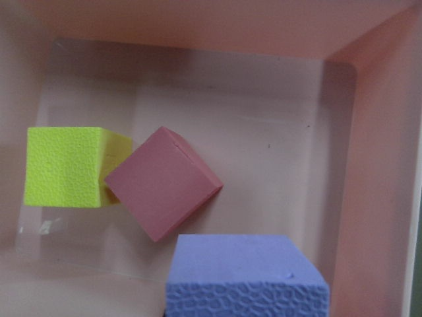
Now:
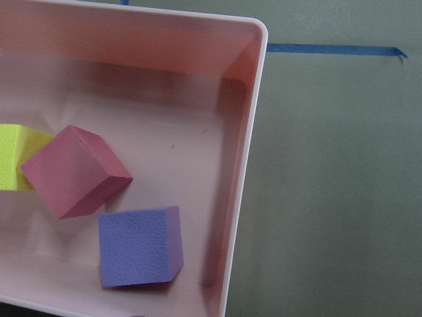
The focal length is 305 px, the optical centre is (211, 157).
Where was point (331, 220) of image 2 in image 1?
out of view
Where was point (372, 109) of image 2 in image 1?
out of view
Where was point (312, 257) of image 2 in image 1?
out of view
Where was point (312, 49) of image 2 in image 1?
out of view
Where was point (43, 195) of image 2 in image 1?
[136, 212]
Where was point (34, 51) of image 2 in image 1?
[95, 36]
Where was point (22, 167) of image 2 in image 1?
[106, 179]
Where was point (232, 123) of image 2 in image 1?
[340, 117]
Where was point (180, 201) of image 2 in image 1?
[282, 211]
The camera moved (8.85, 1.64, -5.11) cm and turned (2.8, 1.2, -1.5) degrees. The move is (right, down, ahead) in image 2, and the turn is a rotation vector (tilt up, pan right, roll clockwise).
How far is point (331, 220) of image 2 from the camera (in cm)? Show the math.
In image 1: out of view, so can't triangulate
Estimated depth: about 31.1 cm
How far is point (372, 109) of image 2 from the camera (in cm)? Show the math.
In image 1: out of view, so can't triangulate
Estimated depth: about 32.3 cm
